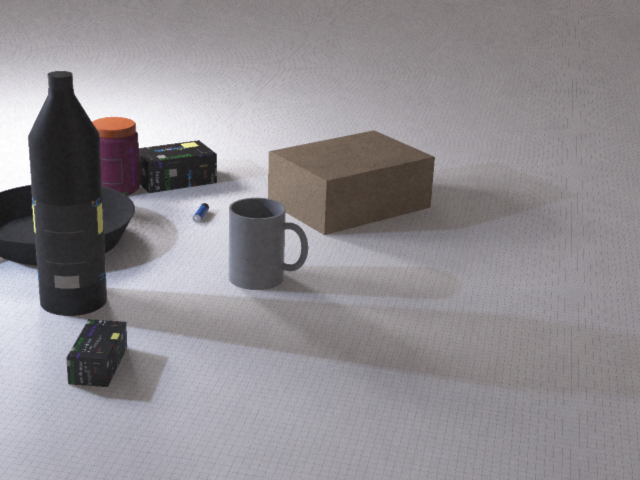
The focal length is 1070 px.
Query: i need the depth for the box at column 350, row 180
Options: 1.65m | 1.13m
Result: 1.65m
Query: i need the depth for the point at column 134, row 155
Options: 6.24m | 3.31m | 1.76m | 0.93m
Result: 1.76m
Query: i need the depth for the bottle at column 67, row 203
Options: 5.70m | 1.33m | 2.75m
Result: 1.33m
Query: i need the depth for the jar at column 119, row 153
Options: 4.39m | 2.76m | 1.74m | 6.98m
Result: 1.74m
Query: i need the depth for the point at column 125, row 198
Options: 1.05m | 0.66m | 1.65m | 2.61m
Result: 1.65m
